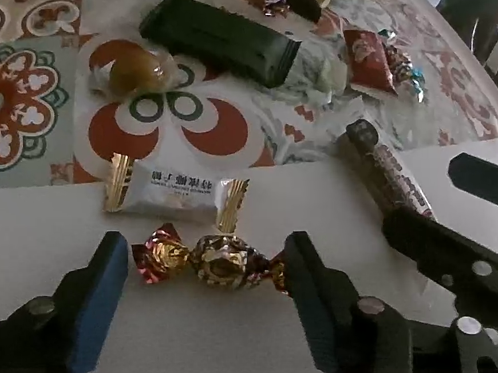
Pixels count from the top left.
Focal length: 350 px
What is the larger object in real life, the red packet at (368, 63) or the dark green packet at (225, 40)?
The dark green packet
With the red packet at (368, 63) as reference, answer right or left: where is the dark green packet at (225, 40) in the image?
Left
